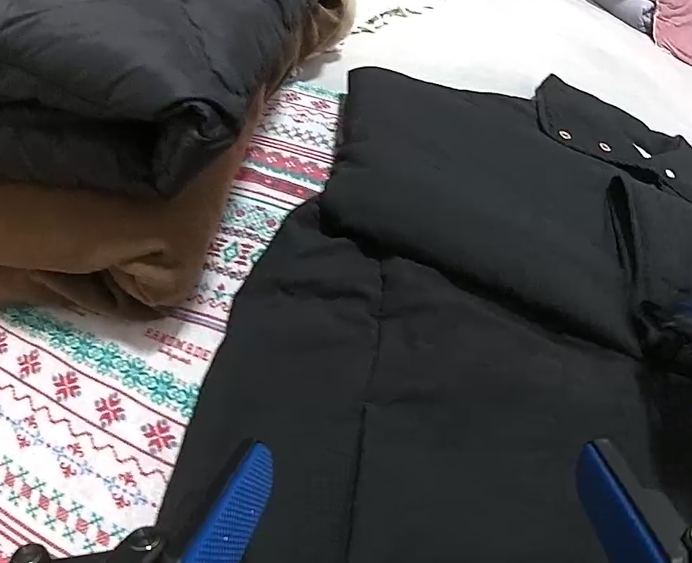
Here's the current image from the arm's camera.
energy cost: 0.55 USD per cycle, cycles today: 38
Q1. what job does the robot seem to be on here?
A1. Folding clothes

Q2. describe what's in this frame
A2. A gripper with two blue fingers is over a partly folded black garment on a red, green and white patterned cloth, with a stack of folded black and brown items at the left.

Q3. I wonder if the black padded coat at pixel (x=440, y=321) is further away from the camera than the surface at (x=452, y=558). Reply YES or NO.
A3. YES

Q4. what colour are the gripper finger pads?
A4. The finger pads are blue.

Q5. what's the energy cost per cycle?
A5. The energy cost is 0.55 USD per cycle.

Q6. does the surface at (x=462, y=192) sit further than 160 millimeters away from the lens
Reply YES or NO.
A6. YES

